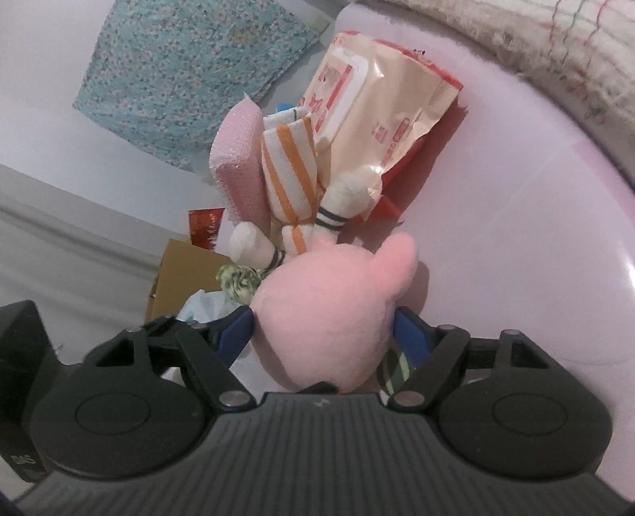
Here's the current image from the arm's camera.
**Which is closer to the camera if you compare the point at column 157, row 482 and the point at column 577, row 248?**
the point at column 157, row 482

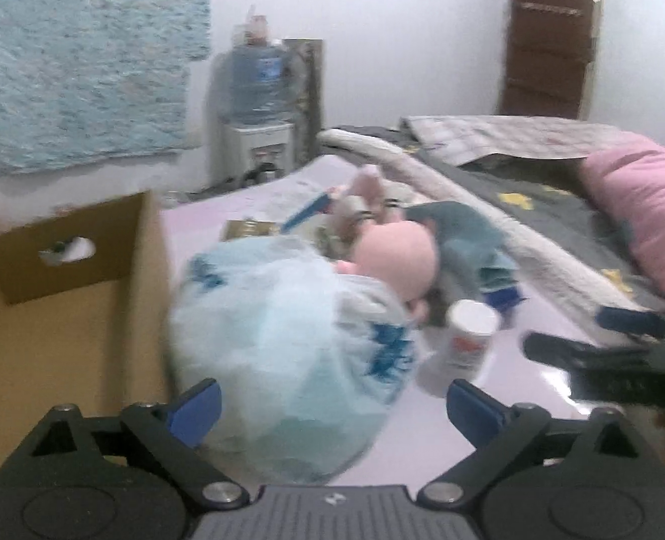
**Which is closer to the camera if you compare the point at column 230, row 4 and the point at column 106, row 350?**
the point at column 106, row 350

